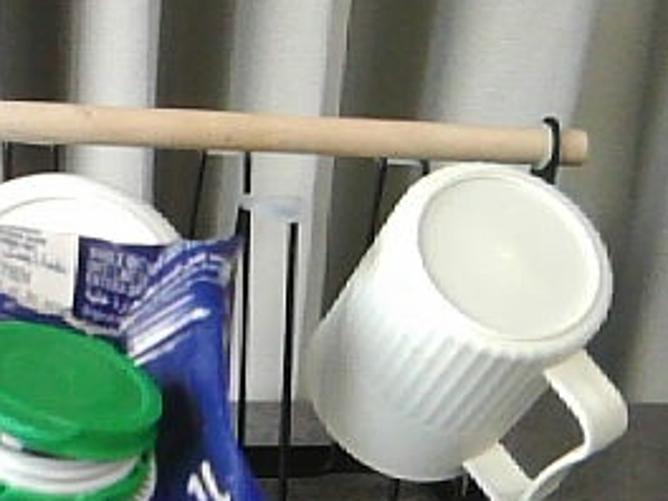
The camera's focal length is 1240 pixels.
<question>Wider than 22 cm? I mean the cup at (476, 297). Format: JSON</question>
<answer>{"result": false}</answer>
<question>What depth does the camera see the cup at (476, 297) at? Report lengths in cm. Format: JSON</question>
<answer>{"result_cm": 39.2}</answer>
